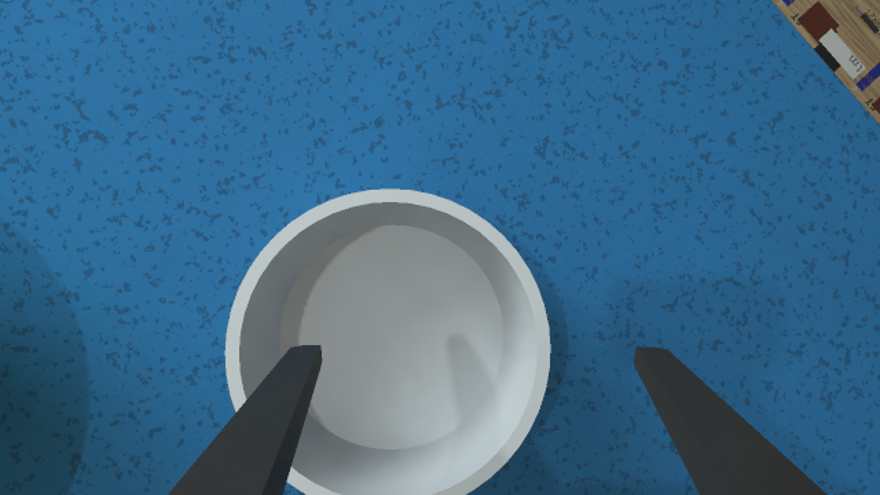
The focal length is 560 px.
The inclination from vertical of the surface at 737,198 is 90 deg.
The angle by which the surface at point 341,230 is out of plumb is 9 deg.
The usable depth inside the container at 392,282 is 1.8 inches.
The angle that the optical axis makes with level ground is 85 deg.
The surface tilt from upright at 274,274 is 4 deg.
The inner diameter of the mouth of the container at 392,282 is 4.3 inches.
